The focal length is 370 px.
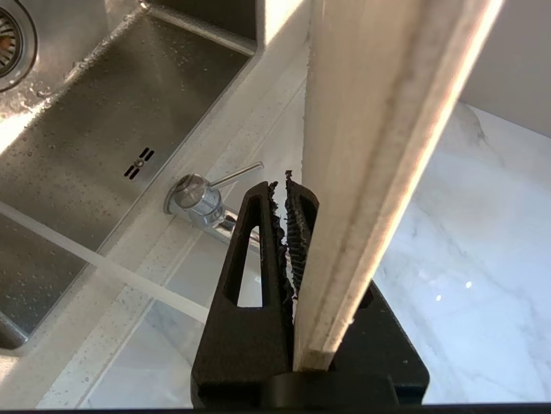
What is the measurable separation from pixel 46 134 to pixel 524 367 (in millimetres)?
709

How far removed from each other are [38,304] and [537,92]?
2.549 feet

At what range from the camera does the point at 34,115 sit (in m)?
0.481

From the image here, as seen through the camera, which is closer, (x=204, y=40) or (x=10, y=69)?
(x=10, y=69)

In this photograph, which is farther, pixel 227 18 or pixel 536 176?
pixel 536 176

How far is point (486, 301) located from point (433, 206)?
6.19 inches

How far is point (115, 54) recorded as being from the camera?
535 millimetres

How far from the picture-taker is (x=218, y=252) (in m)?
0.539

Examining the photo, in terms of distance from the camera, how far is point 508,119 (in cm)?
68.2

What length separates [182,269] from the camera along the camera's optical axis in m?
0.528

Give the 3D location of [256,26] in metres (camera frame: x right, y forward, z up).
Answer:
(-0.028, 0.533, 0.261)

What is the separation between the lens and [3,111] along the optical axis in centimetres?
44.3

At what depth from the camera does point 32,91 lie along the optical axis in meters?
0.466

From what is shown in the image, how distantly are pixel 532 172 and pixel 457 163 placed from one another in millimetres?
119

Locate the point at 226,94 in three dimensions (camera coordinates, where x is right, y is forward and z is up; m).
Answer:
(-0.073, 0.534, 0.163)

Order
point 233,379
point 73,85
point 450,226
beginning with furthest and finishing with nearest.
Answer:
point 450,226
point 73,85
point 233,379

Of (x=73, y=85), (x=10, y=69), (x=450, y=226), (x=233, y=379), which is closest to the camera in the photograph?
(x=233, y=379)

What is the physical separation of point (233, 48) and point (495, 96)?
455 millimetres

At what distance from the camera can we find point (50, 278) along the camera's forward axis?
16.27 inches

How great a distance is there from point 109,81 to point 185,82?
110 millimetres

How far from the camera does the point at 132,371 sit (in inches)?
18.36

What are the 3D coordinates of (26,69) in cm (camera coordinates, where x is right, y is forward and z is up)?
(-31.9, 44.5, 17.6)

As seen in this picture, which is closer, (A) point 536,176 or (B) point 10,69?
(B) point 10,69
